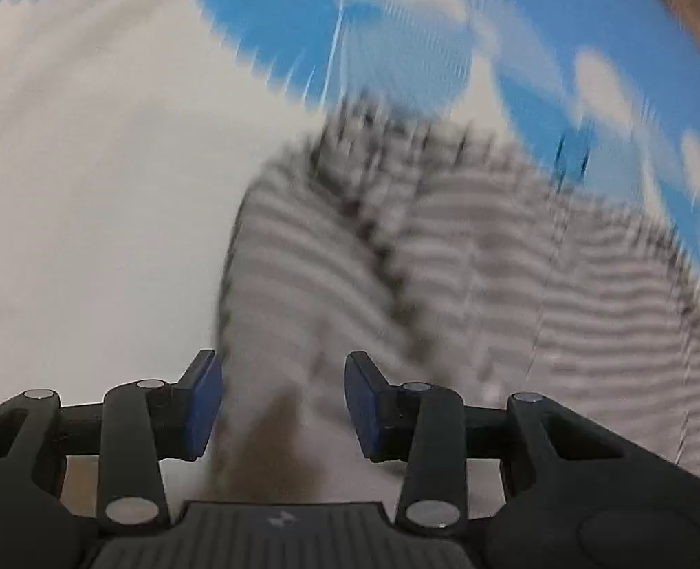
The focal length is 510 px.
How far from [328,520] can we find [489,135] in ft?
1.36

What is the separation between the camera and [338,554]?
0.06 m

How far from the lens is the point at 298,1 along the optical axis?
364mm

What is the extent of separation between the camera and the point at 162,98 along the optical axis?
282 millimetres

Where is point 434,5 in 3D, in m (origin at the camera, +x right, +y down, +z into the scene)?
(0.092, -0.277, 0.457)

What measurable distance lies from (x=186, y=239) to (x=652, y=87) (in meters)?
0.81

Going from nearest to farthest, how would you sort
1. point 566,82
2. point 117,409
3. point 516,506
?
1. point 516,506
2. point 117,409
3. point 566,82

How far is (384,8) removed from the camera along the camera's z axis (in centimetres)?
41.4

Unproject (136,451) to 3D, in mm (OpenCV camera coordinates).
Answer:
(-33, 27, 74)

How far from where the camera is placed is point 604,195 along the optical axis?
0.50 metres

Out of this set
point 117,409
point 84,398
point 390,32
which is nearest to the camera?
point 117,409

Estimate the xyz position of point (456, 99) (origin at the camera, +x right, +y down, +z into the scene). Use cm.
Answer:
(9.5, -15.8, 41.9)

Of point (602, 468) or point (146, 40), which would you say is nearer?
point (602, 468)

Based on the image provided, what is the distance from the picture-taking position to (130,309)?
24.1 cm

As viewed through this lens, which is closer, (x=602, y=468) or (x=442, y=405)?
(x=602, y=468)

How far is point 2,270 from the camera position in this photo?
0.21 m

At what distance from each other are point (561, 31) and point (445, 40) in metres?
0.27

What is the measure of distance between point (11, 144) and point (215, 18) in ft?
0.56

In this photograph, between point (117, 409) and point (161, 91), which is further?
point (161, 91)

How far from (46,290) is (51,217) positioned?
0.04 m

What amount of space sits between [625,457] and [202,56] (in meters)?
0.33

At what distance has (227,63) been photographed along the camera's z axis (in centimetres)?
31.2

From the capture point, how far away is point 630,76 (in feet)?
2.20
